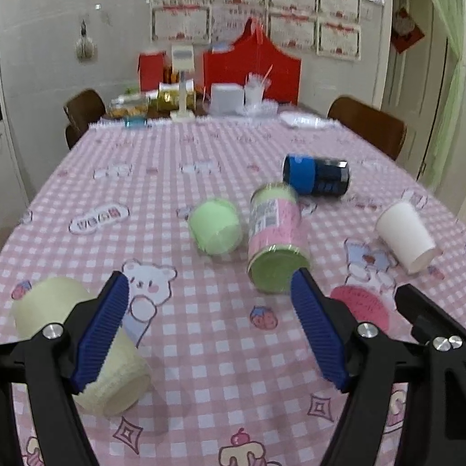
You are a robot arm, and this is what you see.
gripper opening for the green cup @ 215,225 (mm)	61
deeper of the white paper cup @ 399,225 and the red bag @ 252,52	red bag
